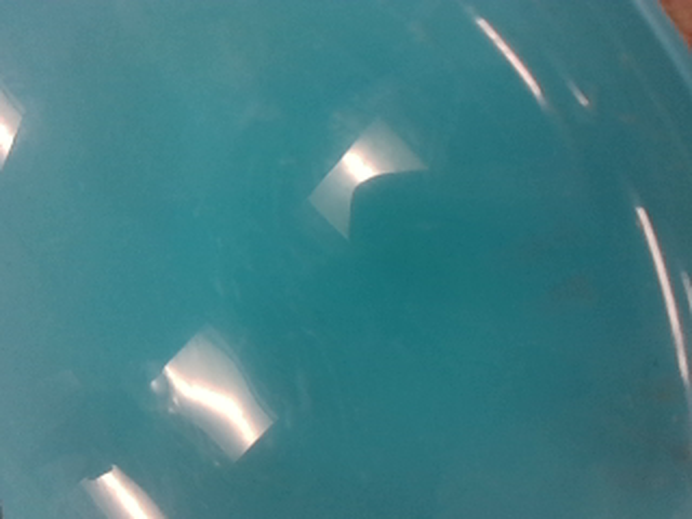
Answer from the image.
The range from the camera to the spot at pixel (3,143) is 4.2 in.
